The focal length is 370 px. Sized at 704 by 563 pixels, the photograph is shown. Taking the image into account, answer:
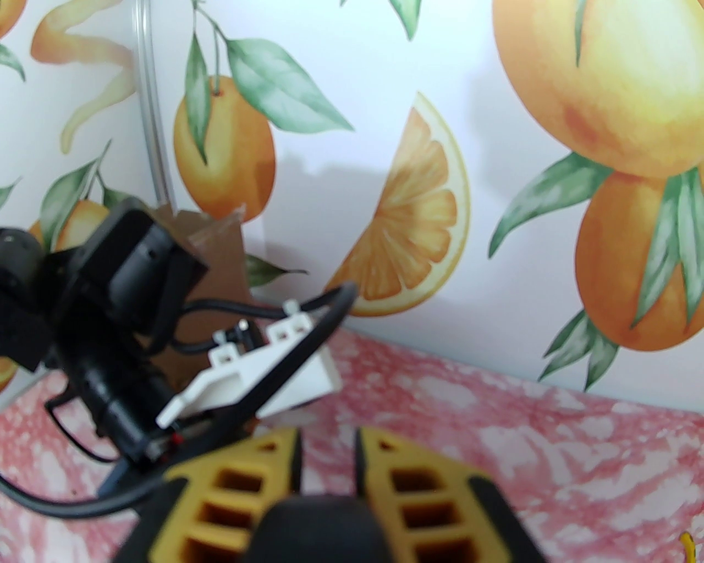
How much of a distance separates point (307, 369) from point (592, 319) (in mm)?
407

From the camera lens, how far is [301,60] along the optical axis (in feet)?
1.46

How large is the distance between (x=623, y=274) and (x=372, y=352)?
14.70 inches

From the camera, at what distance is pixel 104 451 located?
362mm

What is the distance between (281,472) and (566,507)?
1.306ft

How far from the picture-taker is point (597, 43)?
237 mm

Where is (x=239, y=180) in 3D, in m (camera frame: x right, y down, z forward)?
(-0.155, -0.145, 0.606)

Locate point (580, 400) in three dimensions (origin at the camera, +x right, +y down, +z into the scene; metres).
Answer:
(0.347, 0.188, 0.385)

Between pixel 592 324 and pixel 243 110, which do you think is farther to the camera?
pixel 243 110

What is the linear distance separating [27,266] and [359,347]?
46.2 cm

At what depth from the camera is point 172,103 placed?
24.29 inches

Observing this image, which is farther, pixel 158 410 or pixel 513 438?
pixel 513 438

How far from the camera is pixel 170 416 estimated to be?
158mm

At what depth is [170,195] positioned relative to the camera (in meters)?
0.73

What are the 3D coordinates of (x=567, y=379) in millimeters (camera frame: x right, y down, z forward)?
(343, 166, 422)

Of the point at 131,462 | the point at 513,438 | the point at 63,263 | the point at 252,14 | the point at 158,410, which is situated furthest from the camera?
the point at 252,14

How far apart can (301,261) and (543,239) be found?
1.241 feet

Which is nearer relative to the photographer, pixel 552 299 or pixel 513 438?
pixel 513 438

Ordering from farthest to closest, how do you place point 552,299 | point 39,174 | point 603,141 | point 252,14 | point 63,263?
1. point 39,174
2. point 252,14
3. point 552,299
4. point 603,141
5. point 63,263

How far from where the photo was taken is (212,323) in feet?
1.38

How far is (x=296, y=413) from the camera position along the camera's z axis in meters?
0.43

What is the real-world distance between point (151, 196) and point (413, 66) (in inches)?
23.77

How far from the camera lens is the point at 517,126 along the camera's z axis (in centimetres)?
33.9
